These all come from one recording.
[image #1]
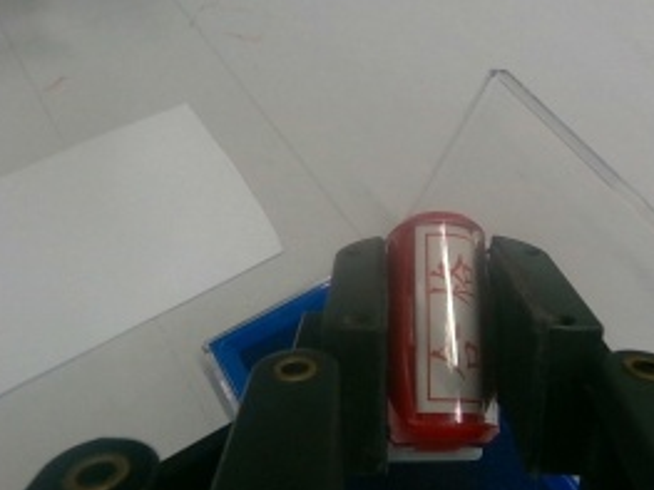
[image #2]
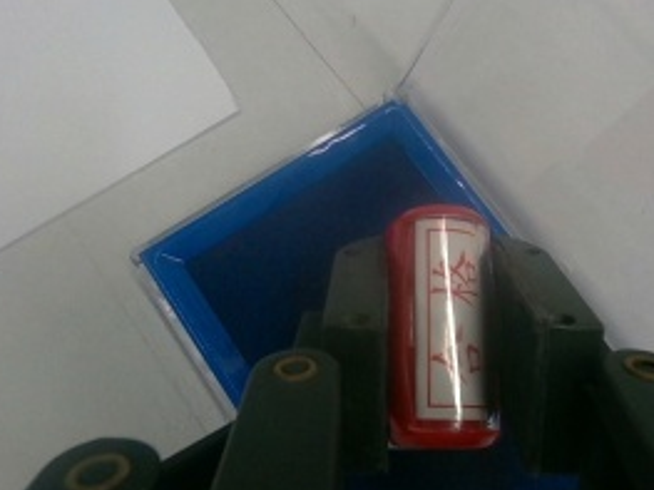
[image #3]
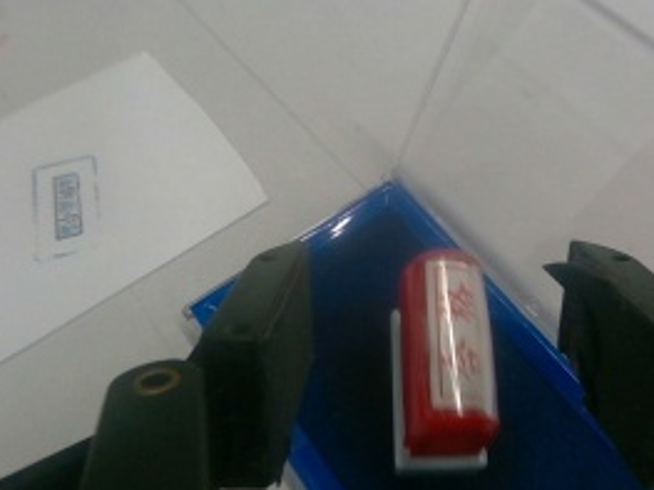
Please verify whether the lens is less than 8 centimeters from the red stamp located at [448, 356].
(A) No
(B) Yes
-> (A)
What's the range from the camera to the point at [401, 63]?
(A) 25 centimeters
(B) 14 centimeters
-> (A)
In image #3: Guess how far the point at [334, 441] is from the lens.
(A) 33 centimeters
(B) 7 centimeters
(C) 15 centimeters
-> (C)
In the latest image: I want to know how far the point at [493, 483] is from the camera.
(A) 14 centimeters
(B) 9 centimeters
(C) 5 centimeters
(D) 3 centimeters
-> (A)
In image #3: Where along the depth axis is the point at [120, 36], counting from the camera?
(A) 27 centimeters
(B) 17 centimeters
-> (A)
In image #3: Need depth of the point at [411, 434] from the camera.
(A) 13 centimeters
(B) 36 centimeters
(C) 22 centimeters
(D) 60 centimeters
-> (A)
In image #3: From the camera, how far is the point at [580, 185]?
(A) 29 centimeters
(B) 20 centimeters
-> (B)
